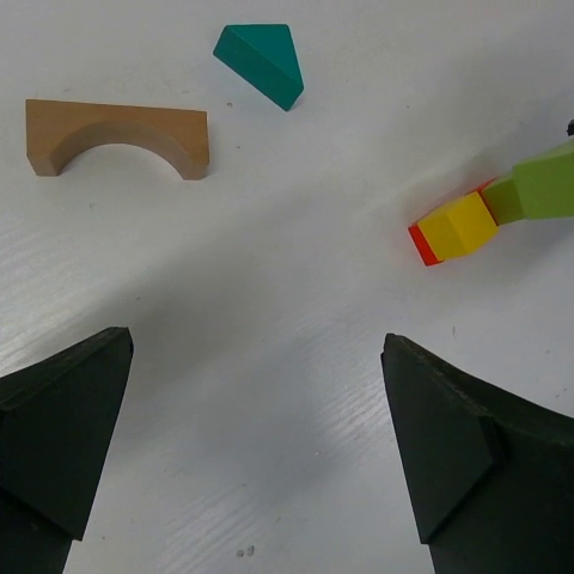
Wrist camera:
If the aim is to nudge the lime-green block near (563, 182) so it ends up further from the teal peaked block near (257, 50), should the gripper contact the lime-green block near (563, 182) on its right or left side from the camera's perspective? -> left
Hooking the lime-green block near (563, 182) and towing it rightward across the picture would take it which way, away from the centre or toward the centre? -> away from the centre
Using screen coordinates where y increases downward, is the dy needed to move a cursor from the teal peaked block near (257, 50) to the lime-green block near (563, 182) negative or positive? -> positive
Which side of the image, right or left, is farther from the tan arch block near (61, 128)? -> right
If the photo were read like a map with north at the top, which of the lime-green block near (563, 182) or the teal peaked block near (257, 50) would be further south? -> the lime-green block
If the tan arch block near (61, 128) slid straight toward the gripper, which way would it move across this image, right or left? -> right
